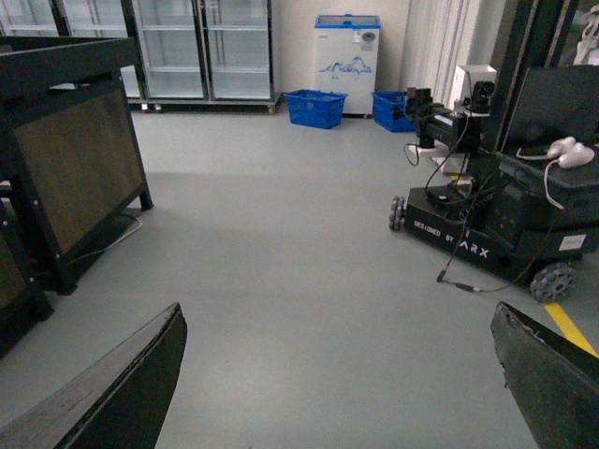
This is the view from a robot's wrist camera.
Euclidean distance the surface at (545, 281) to the surface at (562, 163): 40.5 centimetres
z offset the surface at (545, 281) from the surface at (562, 163): 18.4 centimetres
estimated 3D distance, the surface at (15, 252) to the surface at (581, 376): 129.5 centimetres
the surface at (15, 252)/the surface at (581, 376) closer to camera: the surface at (581, 376)
